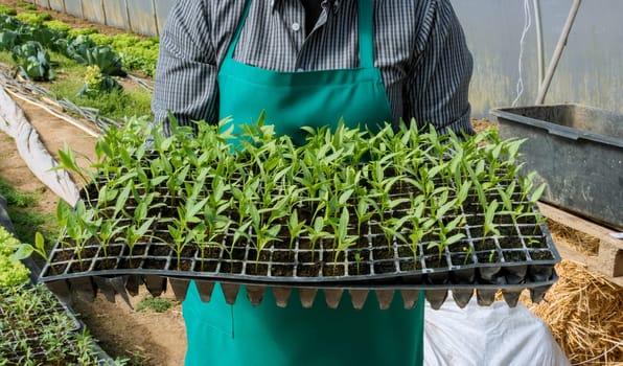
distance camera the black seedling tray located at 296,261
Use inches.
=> Roughly 48.0 in
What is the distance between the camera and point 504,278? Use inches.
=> Roughly 47.4 in
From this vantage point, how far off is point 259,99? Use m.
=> Roughly 1.383 m
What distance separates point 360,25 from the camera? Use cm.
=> Roughly 137.6 cm
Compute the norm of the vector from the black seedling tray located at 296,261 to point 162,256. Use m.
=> Roughly 0.147 m
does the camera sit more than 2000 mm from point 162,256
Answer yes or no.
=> No
